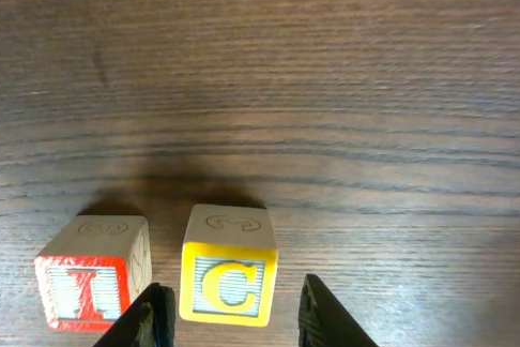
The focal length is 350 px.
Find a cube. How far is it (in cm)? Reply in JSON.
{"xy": [229, 262], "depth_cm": 10.8}
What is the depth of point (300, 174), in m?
0.130
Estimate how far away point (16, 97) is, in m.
0.125
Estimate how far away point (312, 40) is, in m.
0.115
